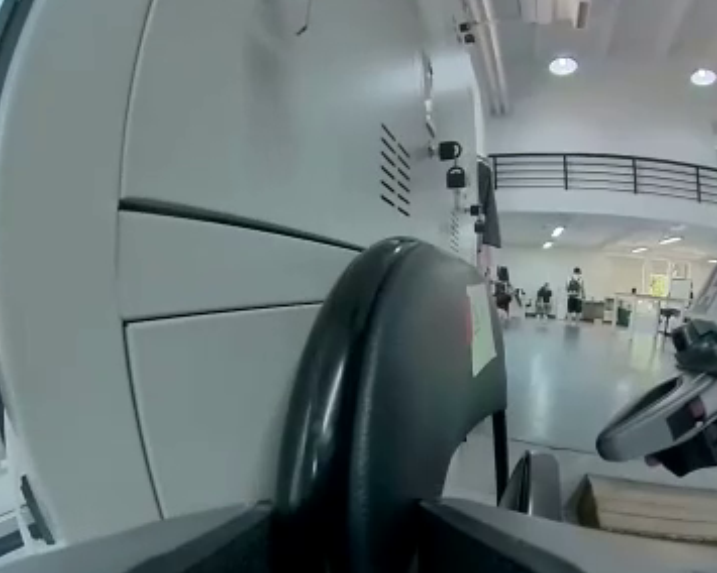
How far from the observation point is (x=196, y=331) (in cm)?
8.6

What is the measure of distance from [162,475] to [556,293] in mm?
8189

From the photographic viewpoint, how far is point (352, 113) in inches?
6.96

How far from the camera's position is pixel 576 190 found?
580.7 centimetres

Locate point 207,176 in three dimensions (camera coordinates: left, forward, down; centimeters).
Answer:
(4.7, 9.0, -3.6)

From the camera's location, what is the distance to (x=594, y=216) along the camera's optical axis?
588.7cm

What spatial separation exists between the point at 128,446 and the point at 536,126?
800.6cm

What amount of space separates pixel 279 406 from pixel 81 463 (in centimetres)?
7.9

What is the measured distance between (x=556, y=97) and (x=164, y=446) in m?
8.254

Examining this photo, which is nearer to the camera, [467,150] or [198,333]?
[198,333]

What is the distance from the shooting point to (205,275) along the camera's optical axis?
0.295ft

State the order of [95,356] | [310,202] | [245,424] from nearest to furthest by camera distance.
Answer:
[95,356]
[245,424]
[310,202]

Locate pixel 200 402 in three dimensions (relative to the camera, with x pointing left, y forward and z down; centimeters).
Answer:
(5.1, 8.5, 3.6)

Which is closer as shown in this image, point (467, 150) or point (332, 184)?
point (332, 184)

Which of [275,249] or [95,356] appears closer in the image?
[95,356]

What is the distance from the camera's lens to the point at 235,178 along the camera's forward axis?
0.101 m

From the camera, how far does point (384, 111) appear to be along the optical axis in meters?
0.224

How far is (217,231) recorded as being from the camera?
94 millimetres

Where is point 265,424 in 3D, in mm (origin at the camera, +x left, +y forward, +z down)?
(38, 112, 56)

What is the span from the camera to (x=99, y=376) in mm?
58

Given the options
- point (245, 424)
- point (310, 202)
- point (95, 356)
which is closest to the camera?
point (95, 356)

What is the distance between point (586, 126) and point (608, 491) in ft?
24.191

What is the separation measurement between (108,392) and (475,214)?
25.38 inches
